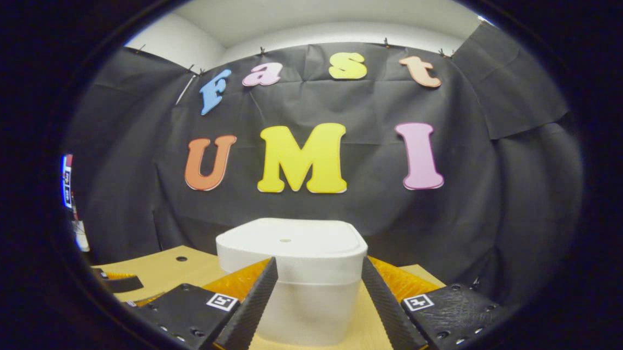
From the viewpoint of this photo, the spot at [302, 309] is 6.5 in away.
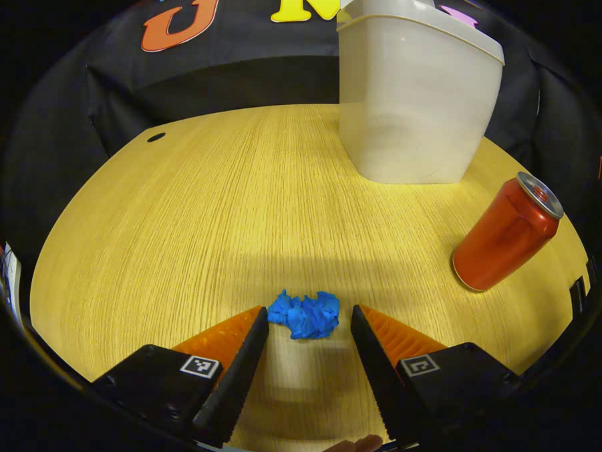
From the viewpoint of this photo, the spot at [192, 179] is 10.5 in away.
